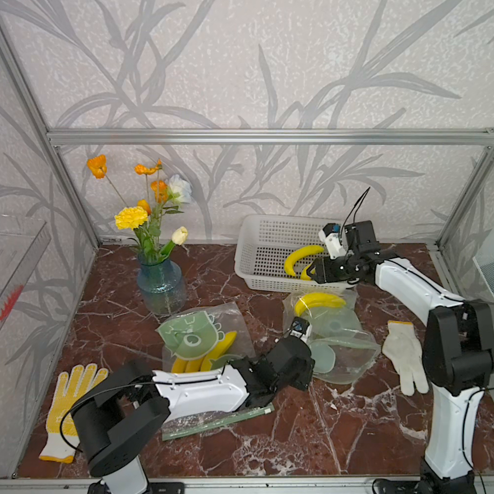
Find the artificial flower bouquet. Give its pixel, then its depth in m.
(151, 249), 0.956 m
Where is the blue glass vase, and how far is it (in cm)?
(161, 285), 97.1 cm
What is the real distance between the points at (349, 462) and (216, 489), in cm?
29.5
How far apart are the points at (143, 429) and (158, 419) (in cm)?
2.0
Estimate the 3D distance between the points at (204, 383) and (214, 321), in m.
0.438
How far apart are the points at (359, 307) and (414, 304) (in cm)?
43.6
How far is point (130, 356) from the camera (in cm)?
97.2
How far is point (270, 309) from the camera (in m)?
1.064
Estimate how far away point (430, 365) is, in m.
0.587
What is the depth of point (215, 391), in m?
0.555
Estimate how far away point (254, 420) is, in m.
0.867
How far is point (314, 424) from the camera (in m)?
0.855
